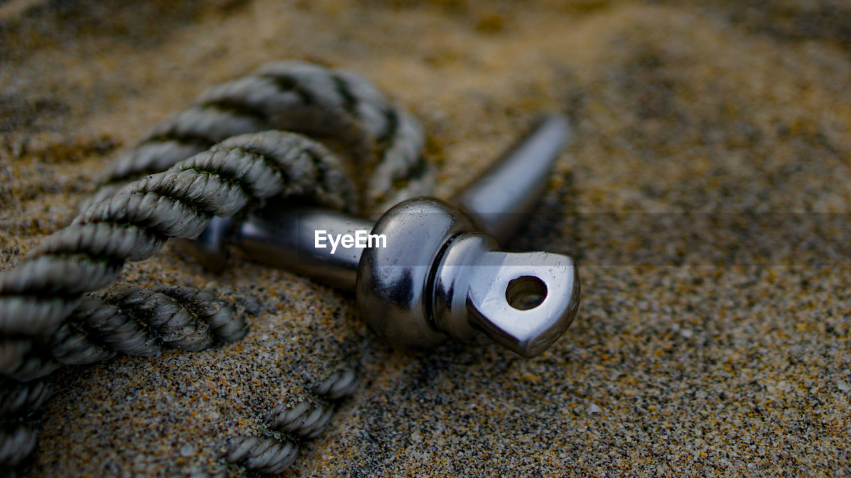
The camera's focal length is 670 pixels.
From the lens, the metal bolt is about 10.6 cm away.
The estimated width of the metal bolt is 2.3 cm.
